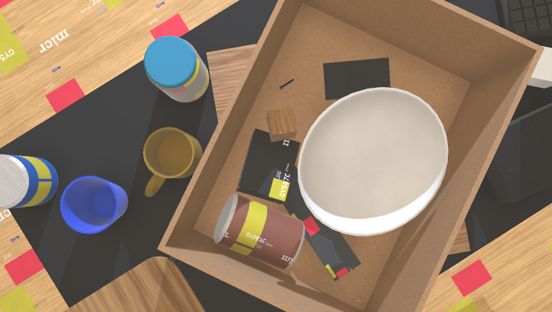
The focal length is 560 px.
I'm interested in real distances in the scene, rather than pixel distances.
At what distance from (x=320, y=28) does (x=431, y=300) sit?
117.4cm

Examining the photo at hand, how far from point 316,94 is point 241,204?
22.1cm

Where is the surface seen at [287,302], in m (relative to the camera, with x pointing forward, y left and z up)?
(0.650, -0.013, -0.170)

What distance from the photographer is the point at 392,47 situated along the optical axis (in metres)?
0.863

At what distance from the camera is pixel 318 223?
0.814m

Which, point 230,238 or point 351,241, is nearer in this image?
point 230,238

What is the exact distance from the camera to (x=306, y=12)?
0.865 metres

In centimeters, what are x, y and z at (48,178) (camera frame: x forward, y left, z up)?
(81.6, 33.1, -3.3)

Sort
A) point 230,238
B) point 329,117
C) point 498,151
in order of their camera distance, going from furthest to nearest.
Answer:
1. point 498,151
2. point 230,238
3. point 329,117

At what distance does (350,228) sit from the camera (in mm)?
713

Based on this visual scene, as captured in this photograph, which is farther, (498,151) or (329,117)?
(498,151)

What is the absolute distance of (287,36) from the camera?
864 mm

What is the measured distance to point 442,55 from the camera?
806 mm

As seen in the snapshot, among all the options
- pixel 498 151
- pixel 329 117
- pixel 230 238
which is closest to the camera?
pixel 329 117

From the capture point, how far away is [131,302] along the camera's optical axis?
719 millimetres

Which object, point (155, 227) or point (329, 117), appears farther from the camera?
point (155, 227)

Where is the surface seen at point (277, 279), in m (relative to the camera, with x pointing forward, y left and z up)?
(0.762, -0.001, -0.169)

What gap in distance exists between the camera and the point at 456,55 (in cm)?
77.9

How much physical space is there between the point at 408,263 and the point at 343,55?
13.00 inches

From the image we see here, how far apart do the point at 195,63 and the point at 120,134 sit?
204mm

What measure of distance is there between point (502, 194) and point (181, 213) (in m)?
0.481

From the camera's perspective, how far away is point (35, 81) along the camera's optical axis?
69.89 inches

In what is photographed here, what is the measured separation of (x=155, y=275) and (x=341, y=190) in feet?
0.865
